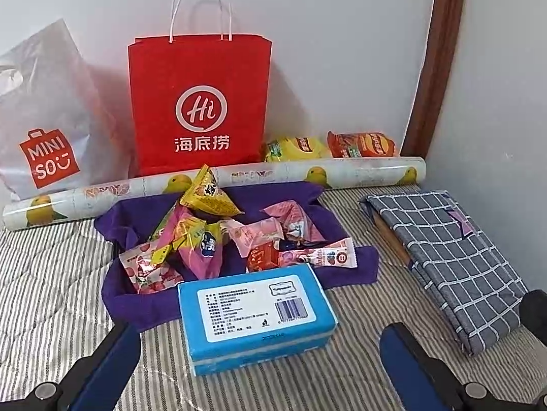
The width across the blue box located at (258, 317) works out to 10 cm.
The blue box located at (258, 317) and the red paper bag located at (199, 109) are 35 cm apart.
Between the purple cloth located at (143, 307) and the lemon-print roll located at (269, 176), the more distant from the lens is the lemon-print roll.
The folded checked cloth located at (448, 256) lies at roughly 46 cm from the camera.
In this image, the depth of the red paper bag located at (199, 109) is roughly 47 cm.
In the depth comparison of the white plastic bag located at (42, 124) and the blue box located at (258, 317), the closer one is the blue box.
